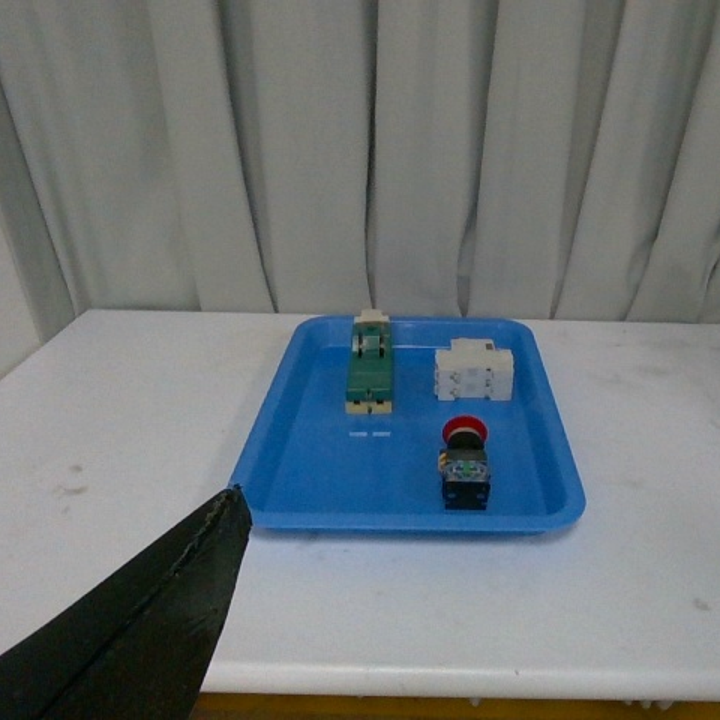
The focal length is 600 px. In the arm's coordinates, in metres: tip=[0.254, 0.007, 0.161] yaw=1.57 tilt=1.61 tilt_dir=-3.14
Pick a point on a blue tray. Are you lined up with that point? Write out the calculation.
Blue tray: pixel (309, 467)
Going straight down, the gripper lands: below the picture
Error right in the picture ≈ -0.102 m
Error up in the picture ≈ 0.328 m
Picture right, in the arm's axes = (cos(yaw), sin(yaw)) = (cos(1.57), sin(1.57)) = (0.001, 1.000)
Picture up, in the arm's axes = (-sin(yaw), cos(yaw)) = (-1.000, 0.001)
Move = error right * picture right + error up * picture up = -0.102 * (0.001, 1.000) + 0.328 * (-1.000, 0.001) = (-0.328, -0.102) m
Target = tip + move = (0.254, 0.007) + (-0.328, -0.102) = (-0.074, -0.095) m
Length of the move = sqrt((-0.328)^2 + (-0.102)^2) = 0.343 m
Lined up (within 0.02 m)? 0.343 >= 0.02, so no
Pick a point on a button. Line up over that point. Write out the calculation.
Button: pixel (465, 461)
Going straight down, the gripper lands: below the picture
Error right in the picture ≈ 0.025 m
Error up in the picture ≈ 0.295 m
Picture right, in the arm's axes = (cos(yaw), sin(yaw)) = (cos(1.57), sin(1.57)) = (0.001, 1.000)
Picture up, in the arm's axes = (-sin(yaw), cos(yaw)) = (-1.000, 0.001)
Move = error right * picture right + error up * picture up = 0.025 * (0.001, 1.000) + 0.295 * (-1.000, 0.001) = (-0.295, 0.025) m
Target = tip + move = (0.254, 0.007) + (-0.295, 0.025) = (-0.041, 0.032) m
Length of the move = sqrt((-0.295)^2 + 0.025^2) = 0.296 m
Lined up already (within 0.02 m)? 0.296 >= 0.02, so no
